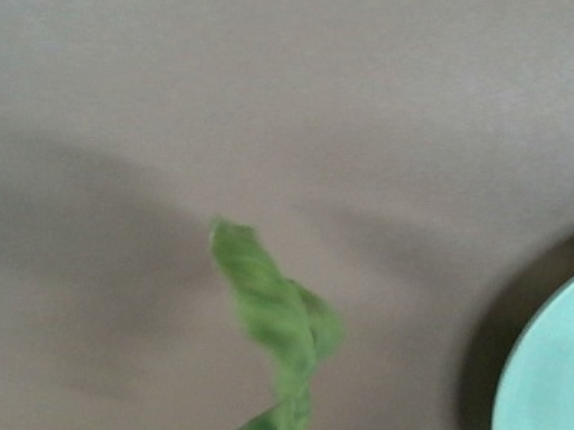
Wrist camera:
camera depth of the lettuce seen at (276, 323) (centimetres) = 16.1
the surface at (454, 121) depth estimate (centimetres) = 30.0
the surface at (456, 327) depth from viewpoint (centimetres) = 32.2
